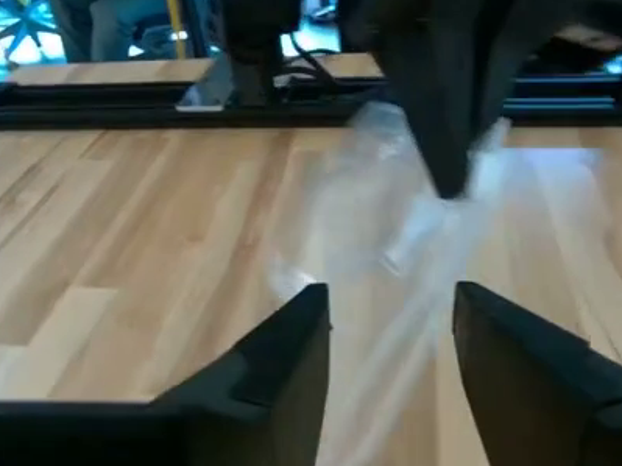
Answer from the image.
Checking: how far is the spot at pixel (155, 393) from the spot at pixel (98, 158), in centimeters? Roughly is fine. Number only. 30
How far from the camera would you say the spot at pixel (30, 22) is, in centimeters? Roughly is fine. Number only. 294
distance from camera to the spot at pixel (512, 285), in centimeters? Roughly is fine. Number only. 33
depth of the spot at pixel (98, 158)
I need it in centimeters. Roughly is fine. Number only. 52
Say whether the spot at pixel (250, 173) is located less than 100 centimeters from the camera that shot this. yes
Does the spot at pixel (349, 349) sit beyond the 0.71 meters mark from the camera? no
